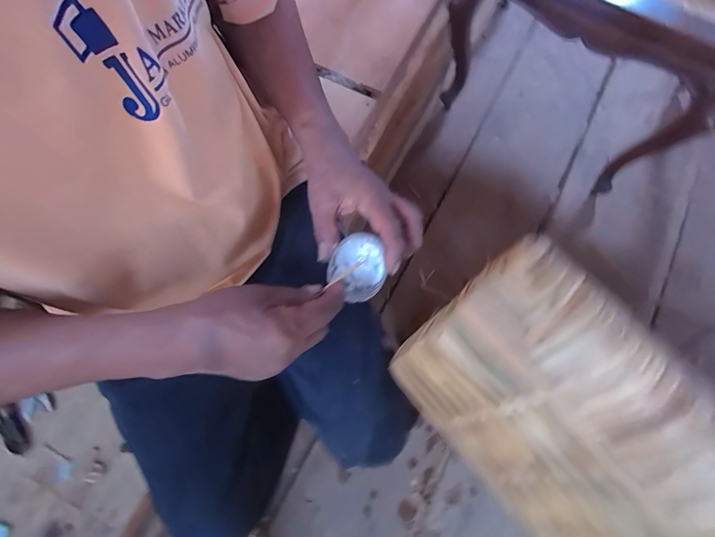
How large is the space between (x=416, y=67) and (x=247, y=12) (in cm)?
52.4

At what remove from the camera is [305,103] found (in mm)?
336

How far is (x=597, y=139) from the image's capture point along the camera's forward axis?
1.000 m

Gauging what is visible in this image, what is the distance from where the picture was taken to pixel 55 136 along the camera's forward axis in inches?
7.70

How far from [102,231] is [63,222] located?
0.082ft

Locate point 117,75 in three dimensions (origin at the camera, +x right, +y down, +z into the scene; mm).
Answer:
(-146, -117, 204)

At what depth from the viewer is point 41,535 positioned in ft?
1.463

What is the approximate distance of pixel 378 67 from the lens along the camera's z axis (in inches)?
24.98

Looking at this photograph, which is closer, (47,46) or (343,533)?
(47,46)

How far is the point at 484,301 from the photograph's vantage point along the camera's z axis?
189 millimetres

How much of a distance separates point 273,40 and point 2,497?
0.680m

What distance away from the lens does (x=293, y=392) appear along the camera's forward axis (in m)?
0.374

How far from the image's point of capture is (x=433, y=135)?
40.60 inches

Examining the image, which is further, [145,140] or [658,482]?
[145,140]

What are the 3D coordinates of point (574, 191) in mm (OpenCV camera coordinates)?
(612, -218, 947)

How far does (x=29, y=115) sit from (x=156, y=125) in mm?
67

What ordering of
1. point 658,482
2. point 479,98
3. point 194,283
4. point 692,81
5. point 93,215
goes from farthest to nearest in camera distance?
point 479,98 → point 692,81 → point 194,283 → point 93,215 → point 658,482

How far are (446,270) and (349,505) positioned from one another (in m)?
0.570

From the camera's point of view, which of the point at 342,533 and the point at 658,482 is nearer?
the point at 658,482

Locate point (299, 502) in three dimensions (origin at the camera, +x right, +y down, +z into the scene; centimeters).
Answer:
(-12.2, 49.4, 70.9)

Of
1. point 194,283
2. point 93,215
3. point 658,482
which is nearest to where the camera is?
point 658,482

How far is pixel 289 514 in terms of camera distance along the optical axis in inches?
27.50

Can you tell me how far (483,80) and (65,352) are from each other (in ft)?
3.808
